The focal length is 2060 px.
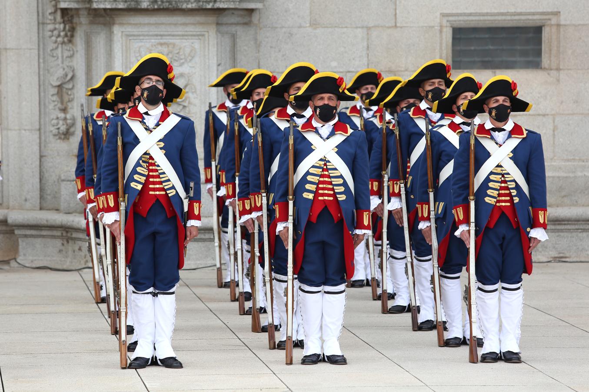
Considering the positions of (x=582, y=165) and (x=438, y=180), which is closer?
(x=438, y=180)

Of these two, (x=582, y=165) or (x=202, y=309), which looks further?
(x=582, y=165)

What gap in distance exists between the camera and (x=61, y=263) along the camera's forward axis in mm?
24734

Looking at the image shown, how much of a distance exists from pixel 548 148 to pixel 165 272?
12.6m

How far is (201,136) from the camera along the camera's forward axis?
24.9m

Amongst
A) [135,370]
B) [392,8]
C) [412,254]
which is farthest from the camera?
[392,8]

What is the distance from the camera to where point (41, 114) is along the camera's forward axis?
2489cm

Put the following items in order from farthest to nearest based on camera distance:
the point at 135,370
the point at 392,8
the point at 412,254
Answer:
the point at 392,8
the point at 412,254
the point at 135,370

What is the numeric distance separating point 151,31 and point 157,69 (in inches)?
410

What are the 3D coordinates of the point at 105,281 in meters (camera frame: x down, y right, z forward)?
(0.75, -1.67, 18.22)

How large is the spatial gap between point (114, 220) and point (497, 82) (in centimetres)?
277

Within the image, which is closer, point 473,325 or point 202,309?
point 473,325

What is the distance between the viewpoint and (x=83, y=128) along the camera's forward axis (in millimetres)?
18094

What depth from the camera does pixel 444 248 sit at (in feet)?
49.0

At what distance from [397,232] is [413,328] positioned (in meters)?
1.70

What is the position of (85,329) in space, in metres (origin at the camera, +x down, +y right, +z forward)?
(1.08, -1.69, 16.73)

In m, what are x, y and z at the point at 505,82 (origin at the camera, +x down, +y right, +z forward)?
(-0.77, 1.44, 14.02)

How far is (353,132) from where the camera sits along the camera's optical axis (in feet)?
45.3

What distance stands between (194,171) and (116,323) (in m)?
2.68

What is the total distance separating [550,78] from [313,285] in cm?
1239

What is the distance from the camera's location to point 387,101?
726 inches

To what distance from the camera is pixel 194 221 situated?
45.2 feet

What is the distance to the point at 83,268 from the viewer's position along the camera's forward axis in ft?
79.3
